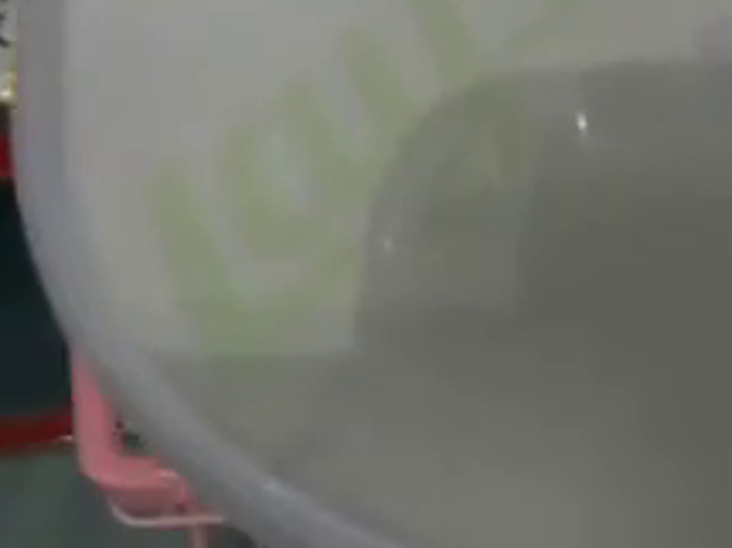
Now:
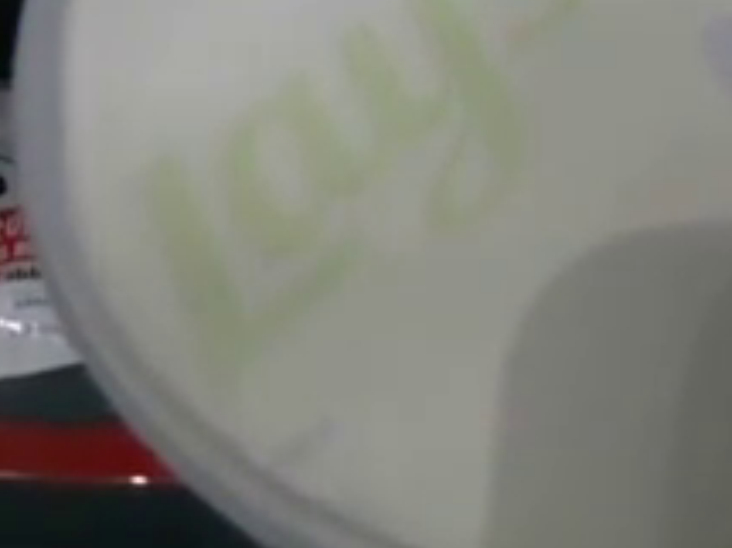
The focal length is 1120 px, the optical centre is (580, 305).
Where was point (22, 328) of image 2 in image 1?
out of view
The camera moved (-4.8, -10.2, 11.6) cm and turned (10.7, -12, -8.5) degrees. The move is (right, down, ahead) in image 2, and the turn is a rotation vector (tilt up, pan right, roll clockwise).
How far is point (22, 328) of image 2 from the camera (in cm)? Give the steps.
Same point in image 1: out of view, so can't triangulate
Estimated depth ≈ 71.3 cm
